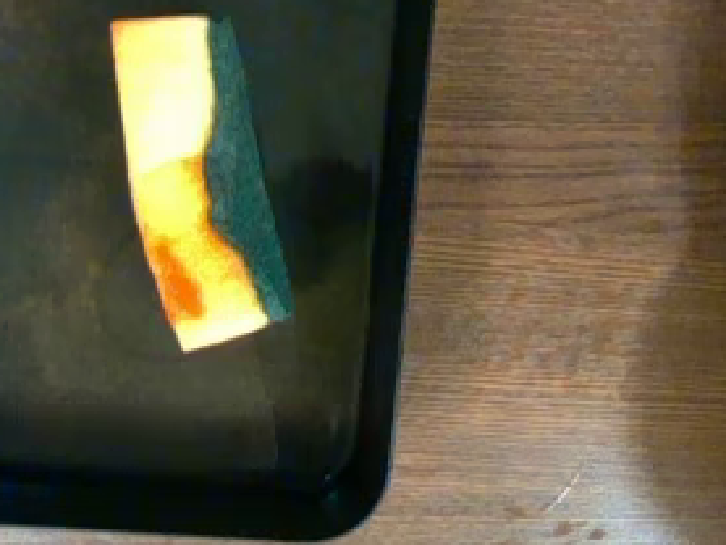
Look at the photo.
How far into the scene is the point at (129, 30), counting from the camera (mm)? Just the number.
235
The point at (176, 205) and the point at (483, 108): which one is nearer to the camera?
point at (176, 205)
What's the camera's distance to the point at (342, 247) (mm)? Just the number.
296
